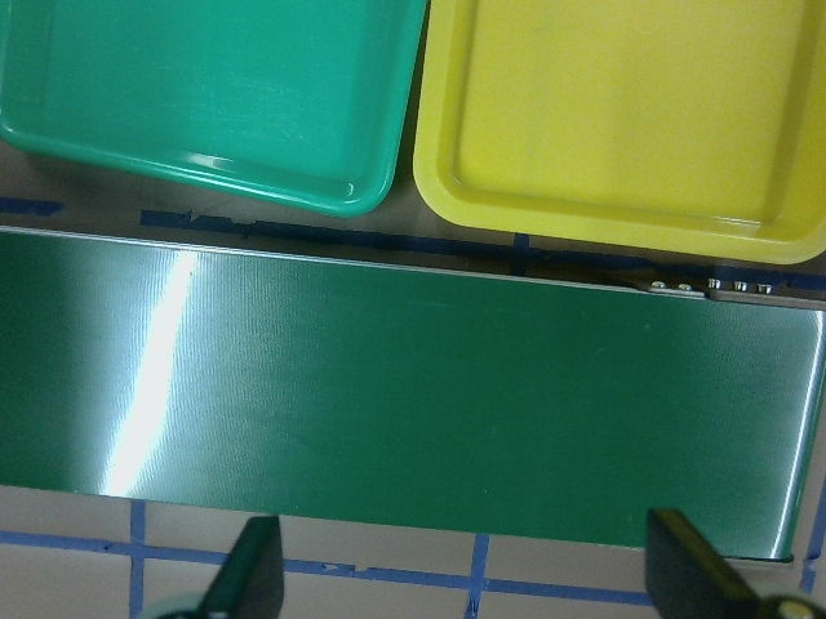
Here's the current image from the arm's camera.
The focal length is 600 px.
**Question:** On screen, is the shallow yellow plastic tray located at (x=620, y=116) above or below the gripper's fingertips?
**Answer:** above

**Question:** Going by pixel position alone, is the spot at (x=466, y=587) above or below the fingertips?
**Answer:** below

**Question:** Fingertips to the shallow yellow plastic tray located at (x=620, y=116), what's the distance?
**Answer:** 30.0cm

